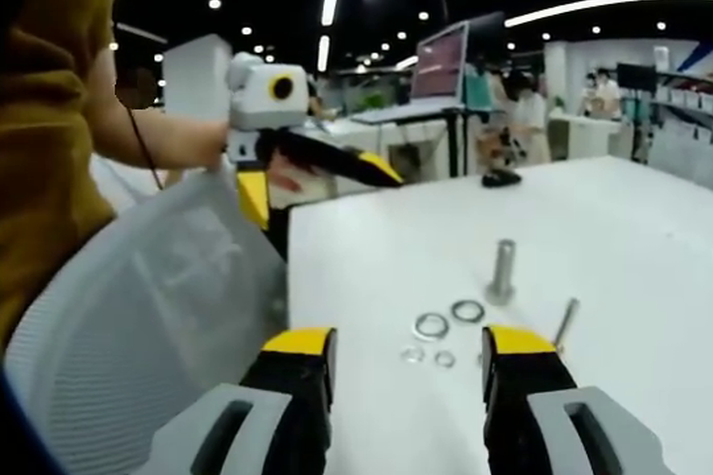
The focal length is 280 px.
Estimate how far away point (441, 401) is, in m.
0.167
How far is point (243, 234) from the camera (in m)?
0.322
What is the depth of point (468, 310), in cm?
25.9
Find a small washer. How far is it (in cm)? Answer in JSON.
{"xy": [429, 326], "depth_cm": 24.5}
